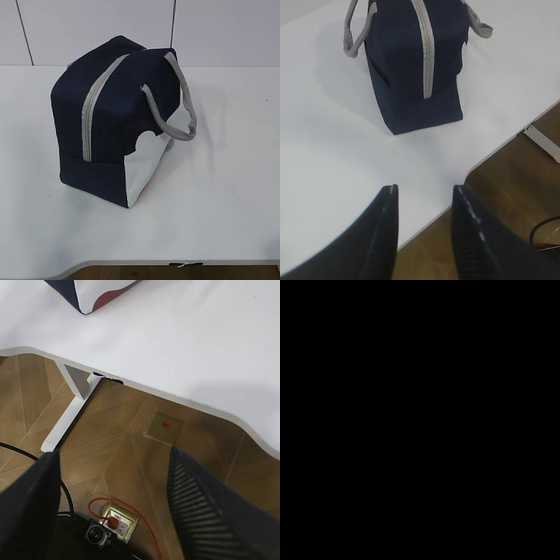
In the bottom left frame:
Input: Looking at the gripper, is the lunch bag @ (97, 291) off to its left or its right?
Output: Left.
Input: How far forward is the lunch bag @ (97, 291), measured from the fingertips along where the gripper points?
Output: Approximately 358 mm.
